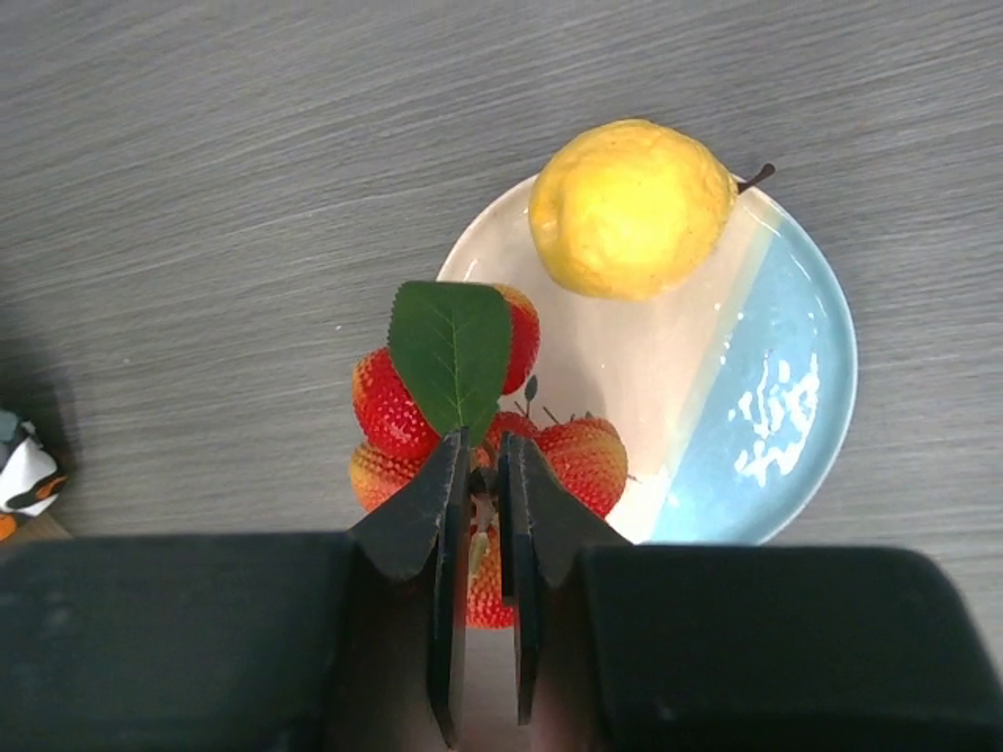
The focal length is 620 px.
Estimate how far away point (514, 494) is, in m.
0.105
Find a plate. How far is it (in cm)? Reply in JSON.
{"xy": [723, 379], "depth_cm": 29.0}
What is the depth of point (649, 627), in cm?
3.2
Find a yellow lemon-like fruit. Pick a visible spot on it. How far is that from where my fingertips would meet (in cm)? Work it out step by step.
Where the fingertips would meet: pixel (492, 449), depth ≈ 14.9 cm
Yellow lemon-like fruit: pixel (632, 202), depth ≈ 22.1 cm
Ahead = object depth − fingertip depth = 22.1 − 14.9 = 7.2 cm
Right of the fingertips ≈ 4.9 cm
Down from the fingertips ≈ -8.0 cm
Total distance = √(ahead² + right² + down²) = √(7.2² + 4.9² + (-8.0)²) = 11.8 cm
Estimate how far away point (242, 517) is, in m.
0.382
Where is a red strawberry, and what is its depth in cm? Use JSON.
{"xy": [395, 426], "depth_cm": 18.9}
